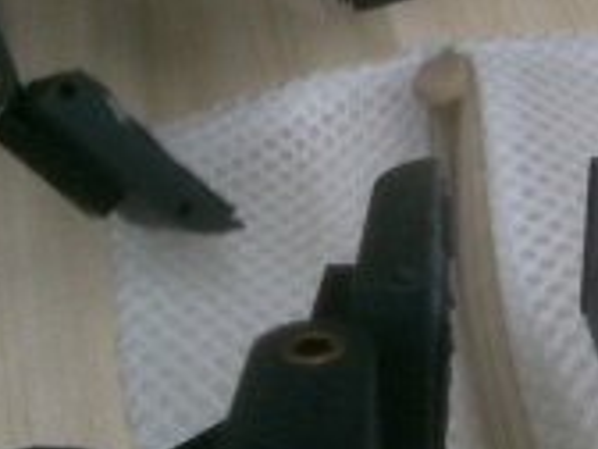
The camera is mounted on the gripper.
Q1. At what distance from the camera does the spot at [176, 372] appear? No need to be exact.
A1. 0.16 metres

Q2. Looking at this photo, would you say the spot at [272, 358] is nearer to the camera than the point located at [457, 144]? Return a boolean.
A2. True

Q3. Give the depth of the spot at [468, 425] relative to the camera. No need to be exact.
A3. 0.14 metres

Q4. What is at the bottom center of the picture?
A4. It is a black gripper part with a round hole in it.

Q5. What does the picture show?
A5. Black gripper parts are seen over a white mesh fabric item with a long beige strip, lying on a light wood-look surface.

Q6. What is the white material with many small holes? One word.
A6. Mesh

